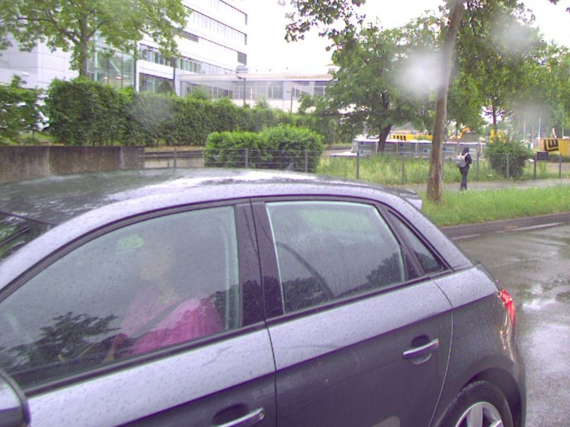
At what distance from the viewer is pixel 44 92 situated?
17.5 meters

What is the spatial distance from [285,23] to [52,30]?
902 inches

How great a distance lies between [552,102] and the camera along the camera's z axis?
4702 cm

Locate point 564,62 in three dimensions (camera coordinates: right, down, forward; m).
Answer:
(13.04, -6.73, 26.91)

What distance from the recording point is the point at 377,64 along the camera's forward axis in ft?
109

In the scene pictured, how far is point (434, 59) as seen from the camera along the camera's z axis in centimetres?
1727

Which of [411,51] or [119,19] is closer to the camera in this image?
[119,19]

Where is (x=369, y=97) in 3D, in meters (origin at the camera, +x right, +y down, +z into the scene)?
(4.98, -6.56, 34.69)

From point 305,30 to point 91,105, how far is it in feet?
24.5

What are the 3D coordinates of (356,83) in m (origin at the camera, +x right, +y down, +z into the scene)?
(3.89, -6.80, 32.17)

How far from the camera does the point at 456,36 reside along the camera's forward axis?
17001mm

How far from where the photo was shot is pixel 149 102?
21301mm

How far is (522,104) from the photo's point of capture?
166ft

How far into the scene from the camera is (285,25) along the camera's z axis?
1364 centimetres

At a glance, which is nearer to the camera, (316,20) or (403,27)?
(316,20)

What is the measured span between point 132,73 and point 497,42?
187 ft

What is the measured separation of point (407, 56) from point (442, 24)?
56.6 feet

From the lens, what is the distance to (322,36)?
48.0 feet

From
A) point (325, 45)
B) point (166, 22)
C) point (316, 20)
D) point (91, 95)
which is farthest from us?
point (166, 22)

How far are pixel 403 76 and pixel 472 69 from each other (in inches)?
660

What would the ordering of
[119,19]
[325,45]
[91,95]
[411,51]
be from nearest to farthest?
1. [325,45]
2. [91,95]
3. [119,19]
4. [411,51]

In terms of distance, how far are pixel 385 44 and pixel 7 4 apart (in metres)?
19.4

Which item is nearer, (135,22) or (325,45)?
(325,45)
